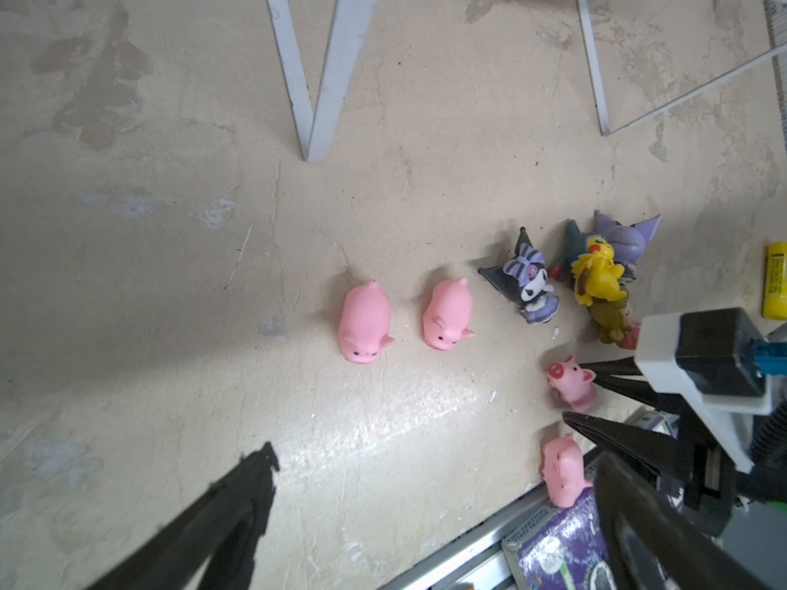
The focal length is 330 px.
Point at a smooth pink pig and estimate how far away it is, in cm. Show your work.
Pixel: (562, 474)
Endpoints: (543, 478), (583, 465)
Size in pixels = sqrt((583 - 543)^2 + (478 - 465)^2) = 42 px
True size: about 3.3 cm
Depth = focal length * true size / size in pixels = 330 * 3.3 / 42 = 25.9 cm
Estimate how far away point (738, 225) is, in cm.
43.2
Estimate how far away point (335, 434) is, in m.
0.214
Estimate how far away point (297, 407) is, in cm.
20.5
